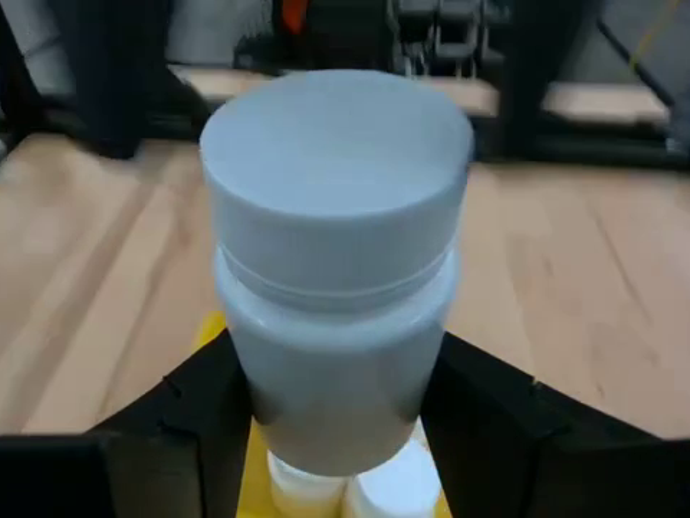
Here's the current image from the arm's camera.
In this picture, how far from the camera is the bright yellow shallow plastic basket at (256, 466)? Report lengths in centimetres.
26.9 cm.

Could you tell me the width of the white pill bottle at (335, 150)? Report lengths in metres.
0.036 m.

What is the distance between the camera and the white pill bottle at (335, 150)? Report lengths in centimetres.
6.0 cm.

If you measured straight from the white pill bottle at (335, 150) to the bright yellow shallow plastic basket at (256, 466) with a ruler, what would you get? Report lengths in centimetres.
24.8 cm.

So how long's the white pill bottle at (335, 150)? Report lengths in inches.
2.9 in.

